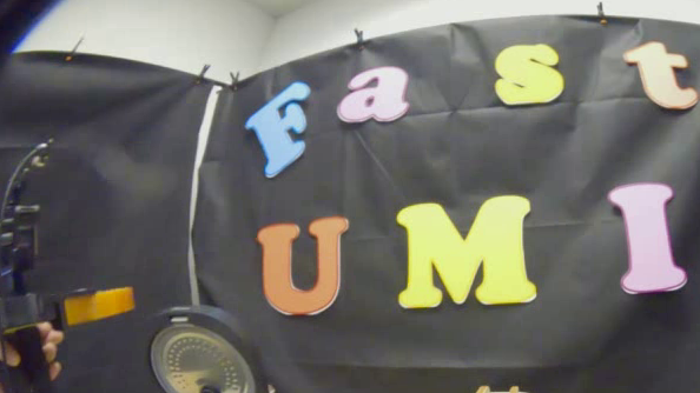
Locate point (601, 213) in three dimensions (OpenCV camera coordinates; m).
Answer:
(0.598, 0.021, 0.779)

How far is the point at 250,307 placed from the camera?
1153 millimetres

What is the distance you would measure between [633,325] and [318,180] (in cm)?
99.4

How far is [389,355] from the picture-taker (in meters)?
0.921

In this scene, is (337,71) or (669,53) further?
(337,71)

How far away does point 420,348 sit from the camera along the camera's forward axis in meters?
0.890

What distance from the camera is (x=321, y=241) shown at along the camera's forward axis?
1.122 meters

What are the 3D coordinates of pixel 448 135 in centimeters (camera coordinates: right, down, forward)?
(26.9, -20.4, 107.1)

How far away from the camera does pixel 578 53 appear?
97.8 cm

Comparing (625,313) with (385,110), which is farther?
(385,110)

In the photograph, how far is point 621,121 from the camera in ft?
2.722

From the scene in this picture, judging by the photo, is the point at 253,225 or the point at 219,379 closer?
the point at 219,379

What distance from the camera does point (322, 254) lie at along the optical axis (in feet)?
3.634

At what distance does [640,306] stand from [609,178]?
381 mm

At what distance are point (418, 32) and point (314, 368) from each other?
1.293m

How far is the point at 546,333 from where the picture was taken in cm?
74.8

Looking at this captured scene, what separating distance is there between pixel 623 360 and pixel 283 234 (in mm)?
1035

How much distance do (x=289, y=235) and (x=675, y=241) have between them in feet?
3.523

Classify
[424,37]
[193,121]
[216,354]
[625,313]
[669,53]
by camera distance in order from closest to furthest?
1. [216,354]
2. [625,313]
3. [669,53]
4. [424,37]
5. [193,121]

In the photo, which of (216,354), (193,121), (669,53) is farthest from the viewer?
(193,121)

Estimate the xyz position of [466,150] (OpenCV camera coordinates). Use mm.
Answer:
(311, -154, 1029)

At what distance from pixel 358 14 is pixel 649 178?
4.300 feet

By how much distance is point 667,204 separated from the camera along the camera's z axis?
0.690m
